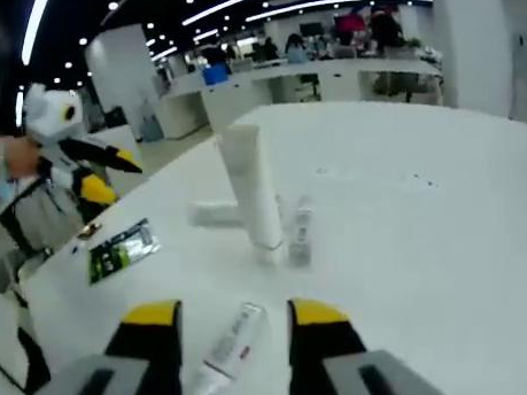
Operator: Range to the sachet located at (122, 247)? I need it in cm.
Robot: It's roughly 42.6 cm from the lens.
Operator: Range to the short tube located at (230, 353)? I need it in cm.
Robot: It's roughly 19.0 cm from the lens.
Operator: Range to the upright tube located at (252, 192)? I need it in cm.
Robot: It's roughly 25.1 cm from the lens.
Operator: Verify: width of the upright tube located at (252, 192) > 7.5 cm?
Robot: no
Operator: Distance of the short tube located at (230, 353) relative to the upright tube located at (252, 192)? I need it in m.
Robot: It comes to 0.164 m.
